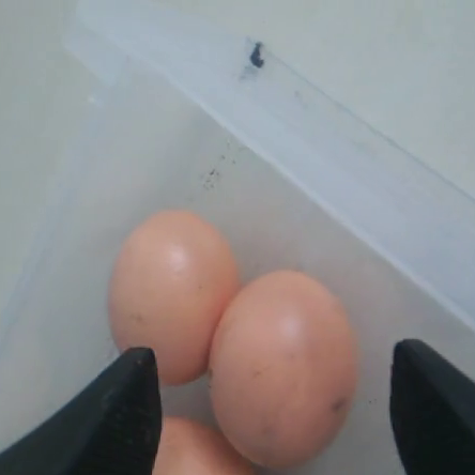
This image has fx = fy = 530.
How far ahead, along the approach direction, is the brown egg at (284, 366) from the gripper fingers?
Roughly 0.9 cm

